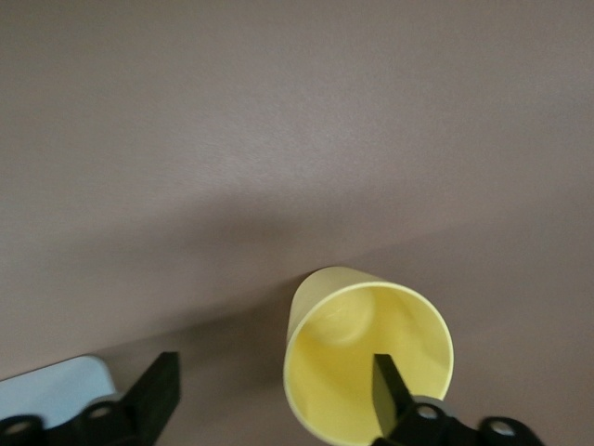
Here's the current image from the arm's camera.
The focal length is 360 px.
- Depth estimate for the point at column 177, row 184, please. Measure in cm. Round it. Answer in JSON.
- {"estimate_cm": 23}
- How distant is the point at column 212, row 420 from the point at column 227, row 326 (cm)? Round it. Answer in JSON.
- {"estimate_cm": 7}
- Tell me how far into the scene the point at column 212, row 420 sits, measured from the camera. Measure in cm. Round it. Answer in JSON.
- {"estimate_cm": 25}
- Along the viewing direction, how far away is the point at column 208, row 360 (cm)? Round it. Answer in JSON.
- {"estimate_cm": 24}
